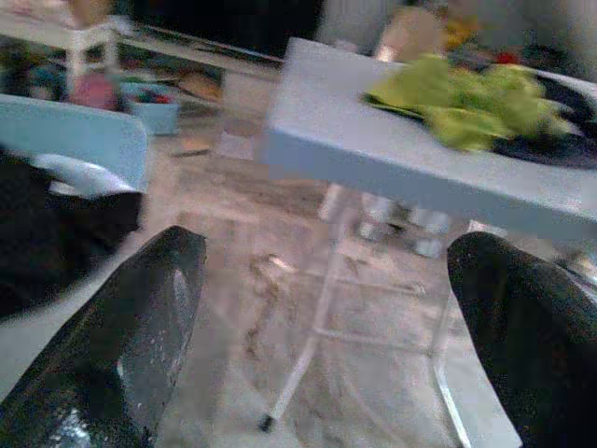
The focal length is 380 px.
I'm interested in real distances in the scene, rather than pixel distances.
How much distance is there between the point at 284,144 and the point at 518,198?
23.6 centimetres

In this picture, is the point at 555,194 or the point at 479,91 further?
the point at 479,91

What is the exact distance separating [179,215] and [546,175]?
1.228 meters

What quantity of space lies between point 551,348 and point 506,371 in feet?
0.046

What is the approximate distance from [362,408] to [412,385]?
18.1 cm

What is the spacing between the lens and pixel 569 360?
0.203ft

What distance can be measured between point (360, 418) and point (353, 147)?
0.822m

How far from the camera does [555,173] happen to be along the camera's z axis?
456mm

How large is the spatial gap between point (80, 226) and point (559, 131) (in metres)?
0.598

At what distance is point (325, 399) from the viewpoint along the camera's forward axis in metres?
0.968

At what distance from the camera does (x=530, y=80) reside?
0.533 m

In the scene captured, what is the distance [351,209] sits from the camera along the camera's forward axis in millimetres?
840

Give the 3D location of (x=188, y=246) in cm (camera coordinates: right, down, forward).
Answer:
(-2.5, 0.6, 8.7)

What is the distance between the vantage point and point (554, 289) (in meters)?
0.068

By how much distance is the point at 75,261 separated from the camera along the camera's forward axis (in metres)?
0.347

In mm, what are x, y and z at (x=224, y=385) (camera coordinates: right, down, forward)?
(-185, 409, 937)

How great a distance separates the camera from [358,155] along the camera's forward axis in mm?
361

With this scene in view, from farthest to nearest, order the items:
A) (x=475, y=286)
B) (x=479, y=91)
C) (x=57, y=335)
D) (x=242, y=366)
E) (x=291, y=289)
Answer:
(x=291, y=289) > (x=242, y=366) > (x=479, y=91) > (x=475, y=286) > (x=57, y=335)

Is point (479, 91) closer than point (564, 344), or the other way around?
point (564, 344)

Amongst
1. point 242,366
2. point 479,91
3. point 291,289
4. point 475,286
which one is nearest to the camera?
point 475,286

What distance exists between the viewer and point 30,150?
50.8cm

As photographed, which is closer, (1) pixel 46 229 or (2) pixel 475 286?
(2) pixel 475 286

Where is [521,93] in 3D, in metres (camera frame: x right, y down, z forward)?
(0.307, -0.174, 0.522)
